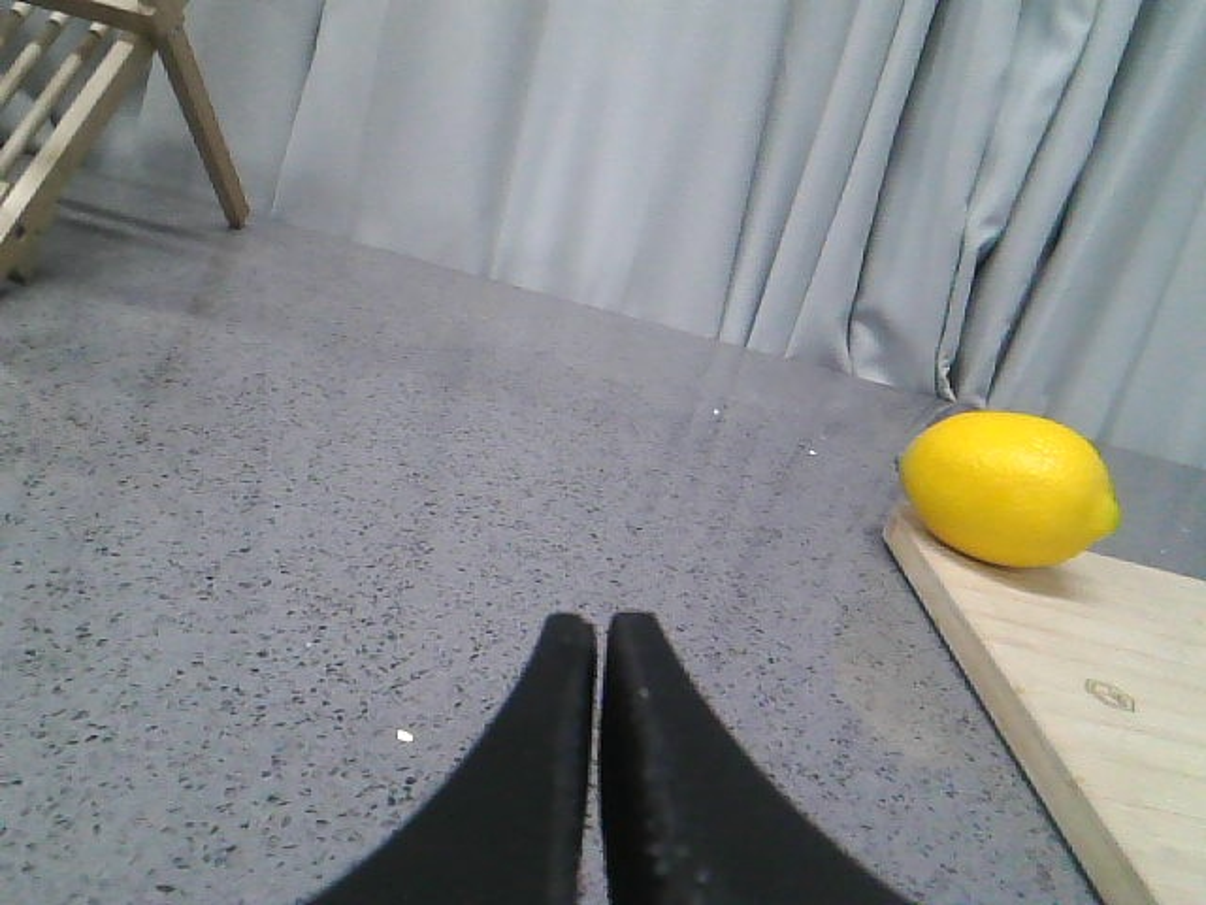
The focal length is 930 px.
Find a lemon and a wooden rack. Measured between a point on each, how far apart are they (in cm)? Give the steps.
Lemon: at (1009, 487), depth ≈ 38.8 cm
Wooden rack: at (95, 78), depth ≈ 49.8 cm
Offset in the image plane ≈ 48.6 cm
Depth offset = 49.8 - 38.8 = 11.0 cm
Distance = sqrt(offset in the image plane^2 + depth offset^2) = sqrt(48.6^2 + 11.0^2) = 49.8 cm
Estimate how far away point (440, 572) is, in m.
0.328
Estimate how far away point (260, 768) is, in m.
0.225
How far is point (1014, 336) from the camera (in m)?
0.780
